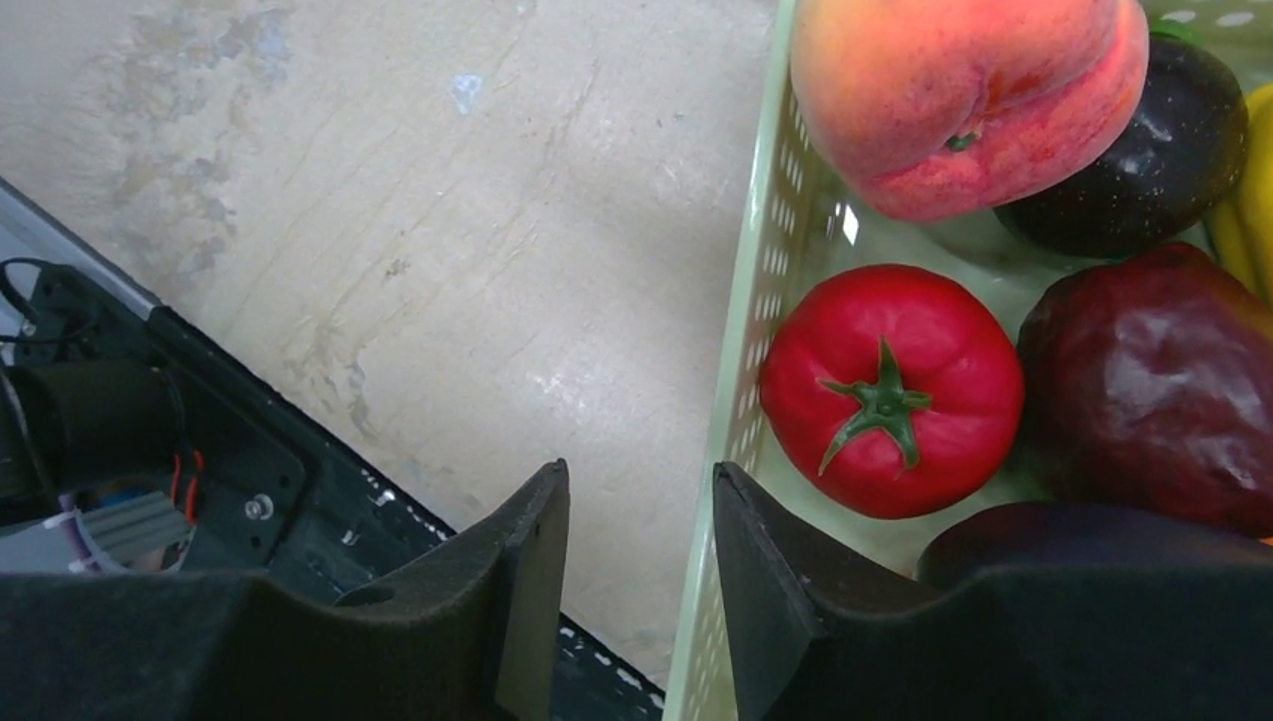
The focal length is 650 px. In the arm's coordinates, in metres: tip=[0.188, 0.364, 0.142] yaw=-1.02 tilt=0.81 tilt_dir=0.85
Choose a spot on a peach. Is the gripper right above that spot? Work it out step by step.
Peach: pixel (970, 96)
Where the gripper would land: (734, 418)
Offset right in the image ≈ 0.069 m
Offset up in the image ≈ 0.083 m
Image right, in the arm's axes = (cos(yaw), sin(yaw)) = (cos(-1.02), sin(-1.02)) = (0.523, -0.852)
Image up, in the arm's axes = (-sin(yaw), cos(yaw)) = (0.852, 0.523)
Move = offset right * image right + offset up * image up = 0.069 * (0.523, -0.852) + 0.083 * (0.852, 0.523) = (0.107, -0.015) m
New position = tip + move = (0.188, 0.364) + (0.107, -0.015) = (0.295, 0.349) m
Length of the move = sqrt(0.107^2 + (-0.015)^2) = 0.108 m
Lined up (within 0.02 m)? 0.108 >= 0.02, so no
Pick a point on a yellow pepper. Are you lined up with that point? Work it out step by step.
Yellow pepper: pixel (1239, 217)
Where the gripper would land: (734, 418)
Offset right in the image ≈ 0.154 m
Offset up in the image ≈ 0.069 m
Image right, in the arm's axes = (cos(yaw), sin(yaw)) = (cos(-1.02), sin(-1.02)) = (0.523, -0.852)
Image up, in the arm's axes = (-sin(yaw), cos(yaw)) = (0.852, 0.523)
Move = offset right * image right + offset up * image up = 0.154 * (0.523, -0.852) + 0.069 * (0.852, 0.523) = (0.139, -0.095) m
New position = tip + move = (0.188, 0.364) + (0.139, -0.095) = (0.327, 0.269) m
Length of the move = sqrt(0.139^2 + (-0.095)^2) = 0.168 m
Lined up (within 0.02 m)? 0.168 >= 0.02, so no
